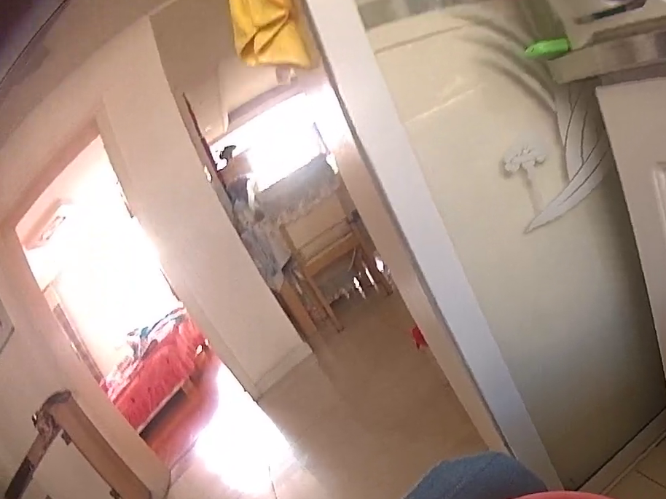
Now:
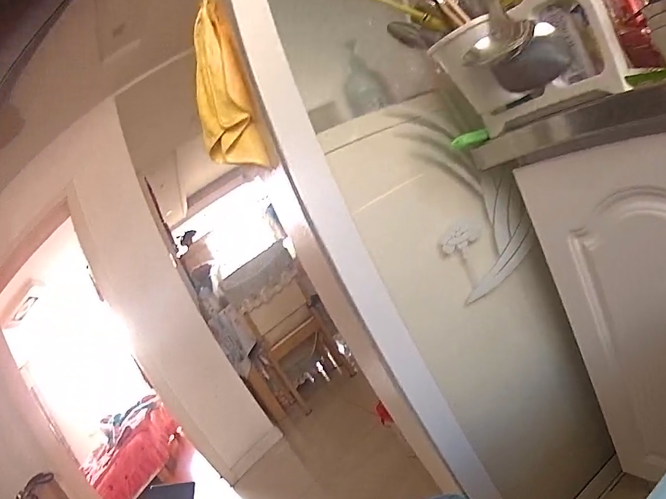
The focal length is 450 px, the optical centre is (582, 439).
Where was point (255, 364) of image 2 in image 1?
[288, 278]
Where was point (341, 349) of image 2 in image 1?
[379, 266]
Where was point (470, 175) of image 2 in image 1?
[543, 89]
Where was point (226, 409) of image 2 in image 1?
[256, 324]
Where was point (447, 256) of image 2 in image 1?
[510, 175]
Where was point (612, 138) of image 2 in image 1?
out of view
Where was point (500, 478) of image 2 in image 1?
[545, 427]
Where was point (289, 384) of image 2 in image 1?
[323, 299]
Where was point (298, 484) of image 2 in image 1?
[324, 403]
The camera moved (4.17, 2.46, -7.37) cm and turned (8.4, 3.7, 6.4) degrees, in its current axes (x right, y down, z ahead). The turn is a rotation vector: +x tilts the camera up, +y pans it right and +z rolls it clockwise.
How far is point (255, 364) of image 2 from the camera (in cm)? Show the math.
In image 1: (288, 278)
Lens distortion: too large to triangulate
Depth ≈ 199.4 cm
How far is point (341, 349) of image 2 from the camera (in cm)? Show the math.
In image 1: (379, 266)
Lens distortion: too large to triangulate
Depth ≈ 234.5 cm
